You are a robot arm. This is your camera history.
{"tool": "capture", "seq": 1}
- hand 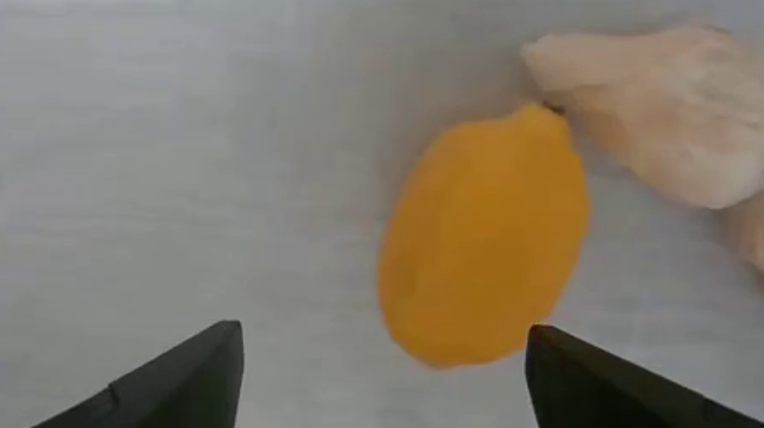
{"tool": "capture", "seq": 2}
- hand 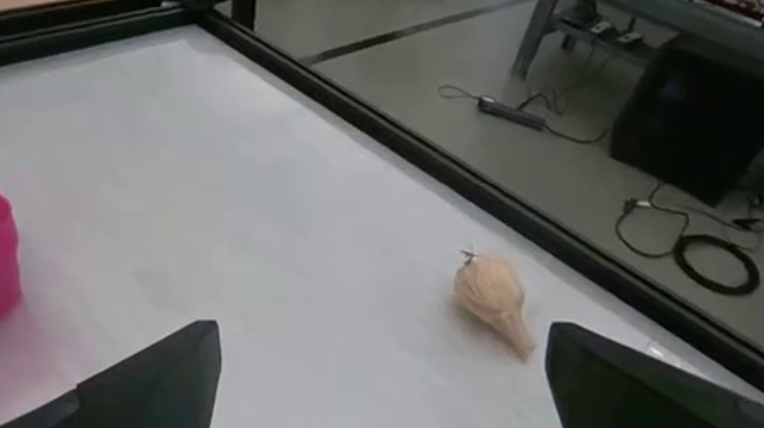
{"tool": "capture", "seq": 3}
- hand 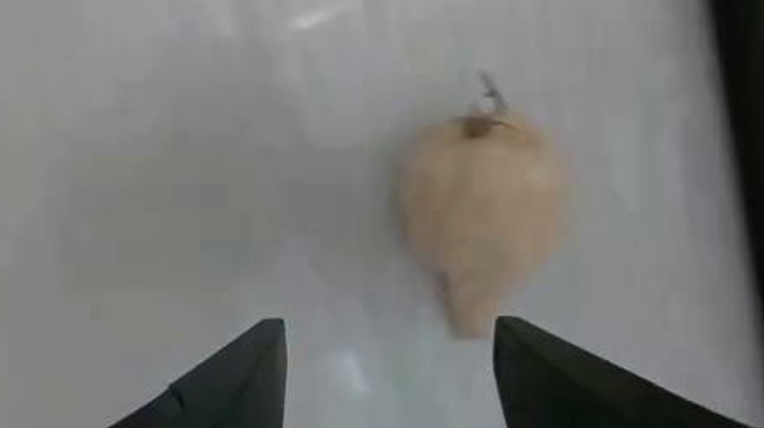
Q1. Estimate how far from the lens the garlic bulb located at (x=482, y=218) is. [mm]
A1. 125 millimeters

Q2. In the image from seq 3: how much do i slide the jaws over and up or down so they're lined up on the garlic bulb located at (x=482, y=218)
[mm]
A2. right 22 millimeters, up 18 millimeters

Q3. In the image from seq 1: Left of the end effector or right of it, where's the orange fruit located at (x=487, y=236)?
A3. right

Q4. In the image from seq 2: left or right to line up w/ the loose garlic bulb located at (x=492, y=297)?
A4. right

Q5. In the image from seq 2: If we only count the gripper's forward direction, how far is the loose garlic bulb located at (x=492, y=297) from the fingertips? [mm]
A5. 218 millimeters

